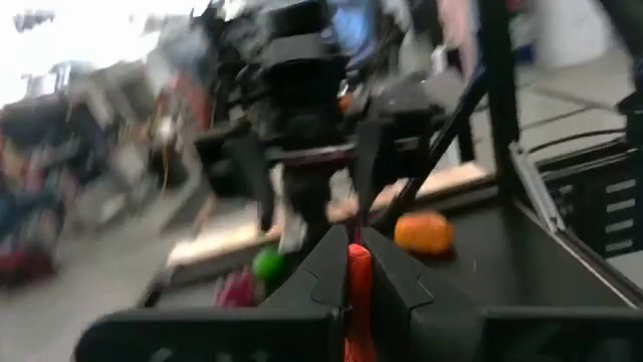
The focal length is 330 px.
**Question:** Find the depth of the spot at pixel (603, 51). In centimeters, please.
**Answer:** 327 centimetres.

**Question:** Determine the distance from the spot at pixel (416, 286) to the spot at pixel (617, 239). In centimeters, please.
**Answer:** 74 centimetres.

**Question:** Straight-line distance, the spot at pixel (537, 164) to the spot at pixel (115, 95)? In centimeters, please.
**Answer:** 431 centimetres.

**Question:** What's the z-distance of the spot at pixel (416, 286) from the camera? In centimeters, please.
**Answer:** 7 centimetres.

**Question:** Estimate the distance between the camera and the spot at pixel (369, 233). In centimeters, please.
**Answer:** 10 centimetres.

